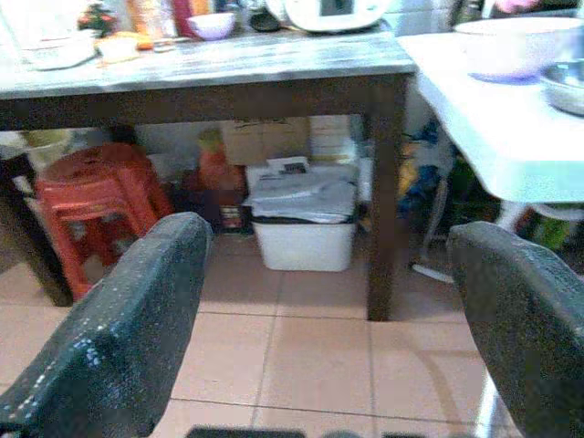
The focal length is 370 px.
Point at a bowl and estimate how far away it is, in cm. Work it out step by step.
Location: (212, 26)
Opposite edges: (191, 29), (233, 24)
Apparent size = sqrt((233 - 191)^2 + (29 - 24)^2) = 42 px
Physical size: about 12.5 cm
Distance = focal length * physical size / apparent size = 370 * 12.5 / 42 = 110.1 cm
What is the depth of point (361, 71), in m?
0.645
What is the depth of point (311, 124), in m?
1.213
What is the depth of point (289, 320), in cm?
106.6
